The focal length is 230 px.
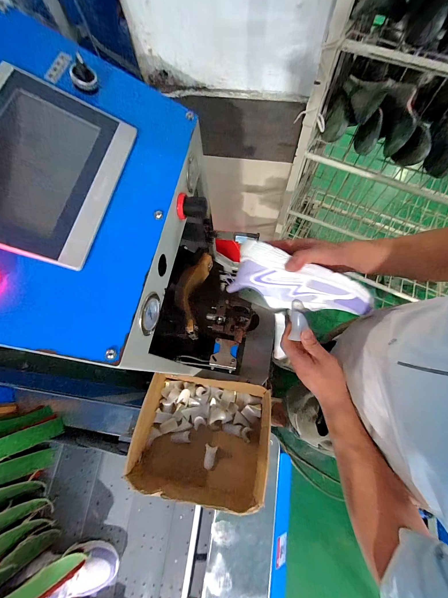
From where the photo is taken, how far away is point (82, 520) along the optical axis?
23.37 inches

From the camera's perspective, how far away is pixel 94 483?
0.626 metres

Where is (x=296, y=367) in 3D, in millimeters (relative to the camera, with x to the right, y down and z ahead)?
(126, 122, 392)

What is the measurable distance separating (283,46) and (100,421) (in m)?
1.115

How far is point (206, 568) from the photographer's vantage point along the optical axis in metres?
0.549

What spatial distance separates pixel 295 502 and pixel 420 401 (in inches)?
72.24

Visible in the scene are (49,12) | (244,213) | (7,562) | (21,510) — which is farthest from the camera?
(244,213)

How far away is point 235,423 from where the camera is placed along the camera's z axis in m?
0.622

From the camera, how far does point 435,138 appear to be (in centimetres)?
72.3

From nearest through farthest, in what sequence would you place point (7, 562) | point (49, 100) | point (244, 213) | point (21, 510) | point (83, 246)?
point (83, 246) → point (49, 100) → point (7, 562) → point (21, 510) → point (244, 213)

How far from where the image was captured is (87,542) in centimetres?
56.9

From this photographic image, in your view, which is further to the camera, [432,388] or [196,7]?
[196,7]

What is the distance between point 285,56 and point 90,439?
45.25 inches

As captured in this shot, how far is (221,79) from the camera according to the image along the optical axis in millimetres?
693

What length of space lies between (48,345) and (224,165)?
0.905 meters

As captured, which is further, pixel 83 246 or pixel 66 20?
pixel 66 20

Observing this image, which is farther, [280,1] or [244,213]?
[244,213]

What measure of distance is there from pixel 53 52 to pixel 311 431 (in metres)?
0.809

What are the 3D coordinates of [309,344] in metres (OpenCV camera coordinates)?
(0.146, 0.081, 0.390)

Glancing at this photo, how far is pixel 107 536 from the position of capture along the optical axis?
0.587 metres

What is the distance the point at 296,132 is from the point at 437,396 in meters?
0.839

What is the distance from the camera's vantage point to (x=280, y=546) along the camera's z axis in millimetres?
601

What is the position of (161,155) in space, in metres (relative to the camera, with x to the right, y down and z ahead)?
(-0.085, -0.193, 0.326)
